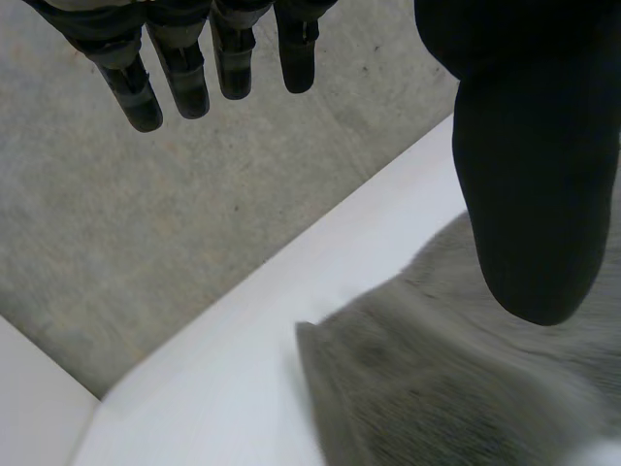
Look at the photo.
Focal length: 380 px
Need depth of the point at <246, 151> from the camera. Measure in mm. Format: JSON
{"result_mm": 634}
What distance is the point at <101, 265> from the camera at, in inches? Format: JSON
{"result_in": 24.2}
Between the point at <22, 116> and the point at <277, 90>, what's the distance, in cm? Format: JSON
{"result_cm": 36.9}
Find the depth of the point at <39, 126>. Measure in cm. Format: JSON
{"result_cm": 54.0}
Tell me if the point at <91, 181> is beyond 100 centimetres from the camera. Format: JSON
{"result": false}
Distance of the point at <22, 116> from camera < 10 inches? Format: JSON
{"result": false}
